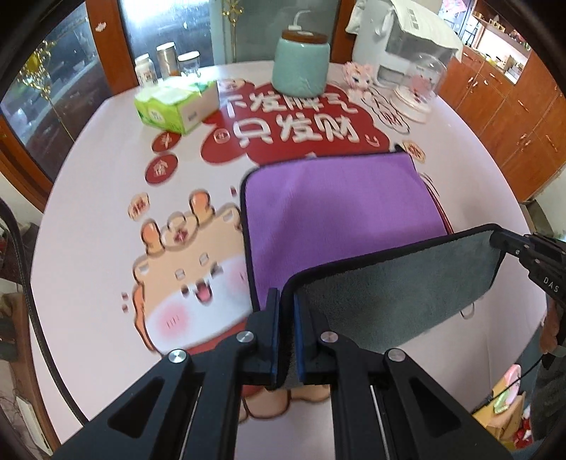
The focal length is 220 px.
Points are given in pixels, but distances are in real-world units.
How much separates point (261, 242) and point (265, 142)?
16.8cm

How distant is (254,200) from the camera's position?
258 millimetres

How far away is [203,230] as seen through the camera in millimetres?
244

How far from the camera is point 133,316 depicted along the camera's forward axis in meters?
0.196

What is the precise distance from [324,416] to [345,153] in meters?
0.352

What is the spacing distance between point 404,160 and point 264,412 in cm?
39.9

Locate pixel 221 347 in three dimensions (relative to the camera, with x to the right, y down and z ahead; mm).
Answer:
(-22, 40, 71)

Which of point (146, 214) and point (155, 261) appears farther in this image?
point (146, 214)

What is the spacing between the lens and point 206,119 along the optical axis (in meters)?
0.331

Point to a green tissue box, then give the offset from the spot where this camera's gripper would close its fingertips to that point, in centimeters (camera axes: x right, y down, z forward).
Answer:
[177, 106], offset (-15.9, -23.8, 12.9)

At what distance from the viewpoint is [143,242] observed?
9.15 inches

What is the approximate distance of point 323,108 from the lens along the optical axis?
36.3cm

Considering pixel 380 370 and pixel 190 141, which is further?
pixel 190 141

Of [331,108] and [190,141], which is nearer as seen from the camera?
[190,141]

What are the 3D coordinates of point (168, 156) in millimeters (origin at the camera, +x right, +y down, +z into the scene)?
(-176, -130, 291)

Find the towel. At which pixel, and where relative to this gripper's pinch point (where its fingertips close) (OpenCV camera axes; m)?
[340, 209], offset (0.072, -0.072, 0.129)

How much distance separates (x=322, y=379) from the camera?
0.066 m

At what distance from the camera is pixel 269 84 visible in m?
0.398

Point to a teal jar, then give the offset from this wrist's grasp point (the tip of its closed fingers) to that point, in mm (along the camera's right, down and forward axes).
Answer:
(301, 64), offset (36, -351, 168)

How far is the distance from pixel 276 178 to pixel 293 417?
281 mm
